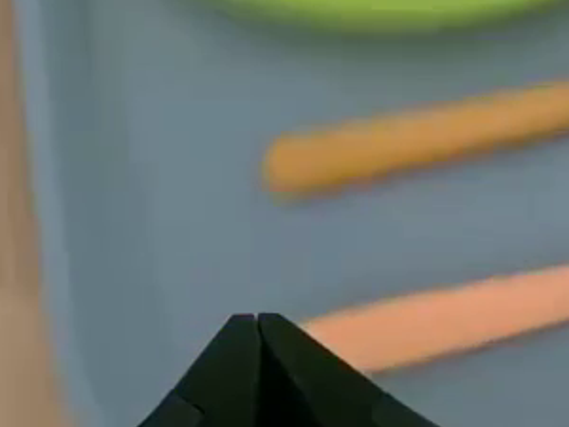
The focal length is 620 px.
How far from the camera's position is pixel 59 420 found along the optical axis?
0.656 ft

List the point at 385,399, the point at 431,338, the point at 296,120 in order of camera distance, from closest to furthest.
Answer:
the point at 385,399 < the point at 431,338 < the point at 296,120

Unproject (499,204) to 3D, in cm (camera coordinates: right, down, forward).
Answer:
(6.2, -0.3, 19.3)

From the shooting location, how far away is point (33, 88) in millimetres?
203

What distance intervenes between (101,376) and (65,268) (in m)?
0.037

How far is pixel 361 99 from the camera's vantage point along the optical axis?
0.672 ft

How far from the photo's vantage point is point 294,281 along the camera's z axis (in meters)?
0.197

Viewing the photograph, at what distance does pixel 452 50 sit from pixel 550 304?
8.2 cm

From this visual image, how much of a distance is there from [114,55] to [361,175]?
0.332 feet

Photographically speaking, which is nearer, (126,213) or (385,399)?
(385,399)

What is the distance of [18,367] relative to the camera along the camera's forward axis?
0.676ft

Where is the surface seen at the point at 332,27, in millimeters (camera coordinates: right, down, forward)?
(15, -62, 211)

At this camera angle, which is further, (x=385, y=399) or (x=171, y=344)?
(x=171, y=344)

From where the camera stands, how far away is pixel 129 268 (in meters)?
0.204

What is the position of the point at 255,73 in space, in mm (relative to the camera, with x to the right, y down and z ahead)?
(-11, -48, 213)

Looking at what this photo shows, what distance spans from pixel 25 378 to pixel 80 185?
7.2 centimetres

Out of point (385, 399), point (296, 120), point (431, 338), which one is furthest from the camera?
point (296, 120)

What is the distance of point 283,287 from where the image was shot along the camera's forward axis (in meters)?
0.197

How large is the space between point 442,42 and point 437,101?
19 mm

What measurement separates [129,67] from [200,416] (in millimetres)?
178

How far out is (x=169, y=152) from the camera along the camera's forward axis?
21.2cm

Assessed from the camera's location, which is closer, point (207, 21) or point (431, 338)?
point (431, 338)

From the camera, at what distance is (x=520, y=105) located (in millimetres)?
189
